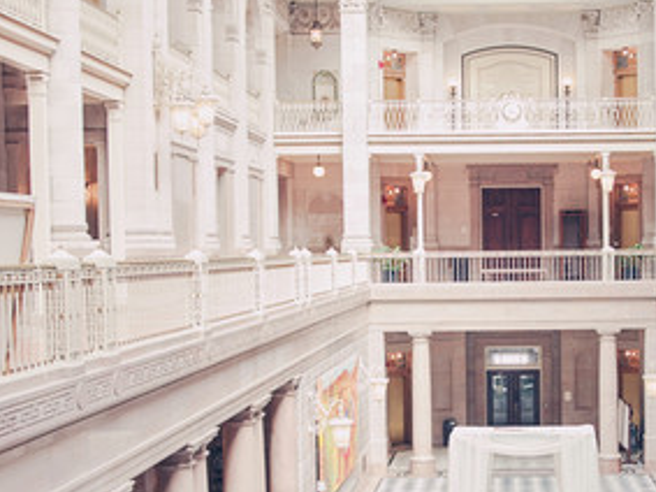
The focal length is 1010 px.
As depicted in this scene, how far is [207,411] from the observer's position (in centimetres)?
1139

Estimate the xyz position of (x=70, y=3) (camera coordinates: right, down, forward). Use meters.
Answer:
(-3.61, -3.47, 15.07)

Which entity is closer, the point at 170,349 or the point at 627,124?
the point at 170,349

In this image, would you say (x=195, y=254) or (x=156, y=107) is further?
(x=156, y=107)

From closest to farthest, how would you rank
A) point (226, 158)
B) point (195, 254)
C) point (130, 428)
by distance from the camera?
1. point (130, 428)
2. point (195, 254)
3. point (226, 158)

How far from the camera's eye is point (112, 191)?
1789 cm

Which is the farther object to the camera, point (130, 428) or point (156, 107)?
point (156, 107)

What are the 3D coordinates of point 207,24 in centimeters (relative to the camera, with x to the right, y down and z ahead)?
(-243, -458, 2134)

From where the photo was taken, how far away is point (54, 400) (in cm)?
735

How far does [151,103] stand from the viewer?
18073mm

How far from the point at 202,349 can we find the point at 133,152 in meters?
8.03

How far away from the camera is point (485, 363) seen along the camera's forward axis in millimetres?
31367

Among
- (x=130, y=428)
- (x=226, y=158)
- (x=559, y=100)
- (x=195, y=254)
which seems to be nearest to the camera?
(x=130, y=428)

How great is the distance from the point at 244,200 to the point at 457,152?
601cm

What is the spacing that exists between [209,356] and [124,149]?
7.82 m

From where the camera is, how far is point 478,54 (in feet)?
102

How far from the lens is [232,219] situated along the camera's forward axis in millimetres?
23854

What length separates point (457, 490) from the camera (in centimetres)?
1597

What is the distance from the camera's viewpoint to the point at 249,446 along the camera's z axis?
13.8 meters

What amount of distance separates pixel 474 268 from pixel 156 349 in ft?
57.6

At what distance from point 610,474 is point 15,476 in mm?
20443

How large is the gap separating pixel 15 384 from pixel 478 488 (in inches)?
409

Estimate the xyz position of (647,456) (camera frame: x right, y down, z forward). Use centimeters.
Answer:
(805, 533, 2478)
